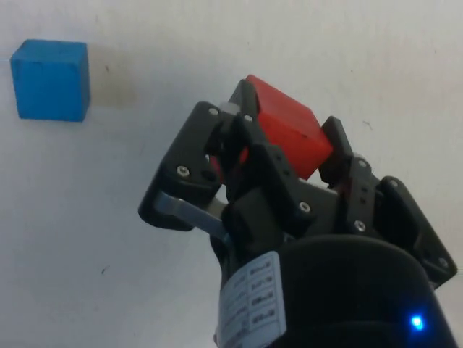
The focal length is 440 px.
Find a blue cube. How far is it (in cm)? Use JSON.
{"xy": [48, 69], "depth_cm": 33.4}
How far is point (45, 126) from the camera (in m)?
0.41
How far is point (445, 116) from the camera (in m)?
0.46
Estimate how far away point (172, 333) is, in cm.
60.0
